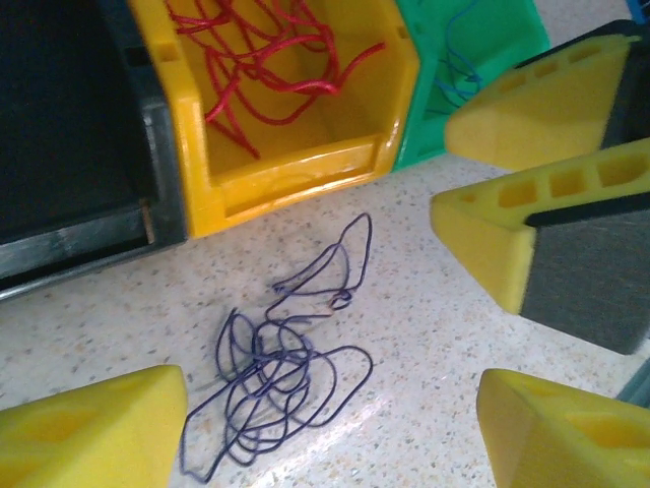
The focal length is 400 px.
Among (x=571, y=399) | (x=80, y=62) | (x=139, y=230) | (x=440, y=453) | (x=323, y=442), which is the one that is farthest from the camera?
(x=440, y=453)

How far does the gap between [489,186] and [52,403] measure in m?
0.114

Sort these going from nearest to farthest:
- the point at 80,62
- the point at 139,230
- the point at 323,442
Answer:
the point at 139,230 < the point at 80,62 < the point at 323,442

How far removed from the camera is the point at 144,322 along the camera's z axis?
0.608ft

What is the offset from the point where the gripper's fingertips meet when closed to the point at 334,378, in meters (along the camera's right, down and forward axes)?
(0.004, 0.043, 0.132)

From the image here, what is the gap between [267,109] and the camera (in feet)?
0.762

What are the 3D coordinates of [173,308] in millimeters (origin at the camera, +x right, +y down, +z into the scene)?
(-74, 32, 192)

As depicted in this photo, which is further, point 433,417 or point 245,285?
point 433,417

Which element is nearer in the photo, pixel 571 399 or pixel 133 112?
pixel 571 399

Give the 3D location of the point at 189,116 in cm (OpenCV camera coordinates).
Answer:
(-4.7, -4.4, 13.6)

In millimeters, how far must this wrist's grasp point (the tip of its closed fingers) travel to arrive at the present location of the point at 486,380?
35

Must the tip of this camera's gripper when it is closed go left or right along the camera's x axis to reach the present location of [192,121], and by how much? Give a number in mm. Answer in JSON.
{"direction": "left", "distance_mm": 48}

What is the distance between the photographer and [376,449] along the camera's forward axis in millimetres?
228

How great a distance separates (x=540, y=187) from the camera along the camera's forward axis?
0.338 feet

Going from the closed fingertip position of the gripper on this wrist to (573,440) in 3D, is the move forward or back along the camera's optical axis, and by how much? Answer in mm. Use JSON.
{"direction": "back", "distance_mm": 33}

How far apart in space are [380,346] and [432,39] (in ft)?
0.564

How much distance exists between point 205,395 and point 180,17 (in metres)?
0.196

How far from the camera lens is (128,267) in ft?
0.612

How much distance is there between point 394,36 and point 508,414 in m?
0.171

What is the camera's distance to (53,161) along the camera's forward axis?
0.580ft

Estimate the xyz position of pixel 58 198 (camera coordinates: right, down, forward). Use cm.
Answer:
(-11.9, -2.0, 17.5)

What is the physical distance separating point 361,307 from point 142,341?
12.2cm

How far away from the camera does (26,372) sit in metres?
0.162

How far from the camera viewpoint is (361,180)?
0.715ft

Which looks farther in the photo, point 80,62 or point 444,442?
point 444,442

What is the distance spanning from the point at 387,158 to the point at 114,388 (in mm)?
178

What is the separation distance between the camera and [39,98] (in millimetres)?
179
